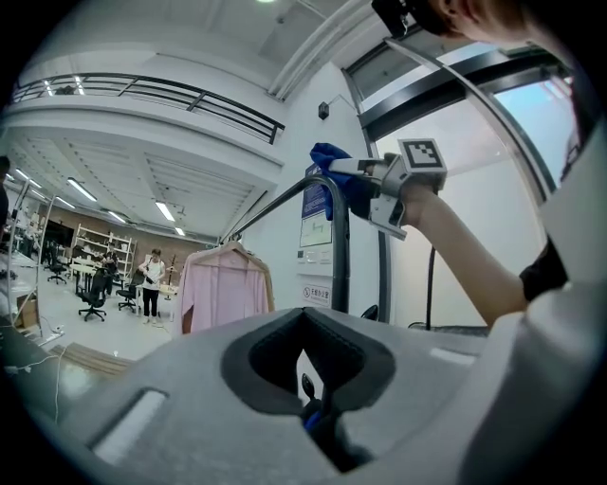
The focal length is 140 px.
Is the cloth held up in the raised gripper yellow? No, the cloth held up there is blue.
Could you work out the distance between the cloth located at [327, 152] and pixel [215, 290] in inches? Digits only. 30.4
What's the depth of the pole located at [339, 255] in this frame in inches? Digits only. 7.7
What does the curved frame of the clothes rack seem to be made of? Dark metal
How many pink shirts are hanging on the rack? One
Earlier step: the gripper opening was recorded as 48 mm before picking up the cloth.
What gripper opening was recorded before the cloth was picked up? 48 mm
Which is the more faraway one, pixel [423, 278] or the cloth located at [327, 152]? pixel [423, 278]
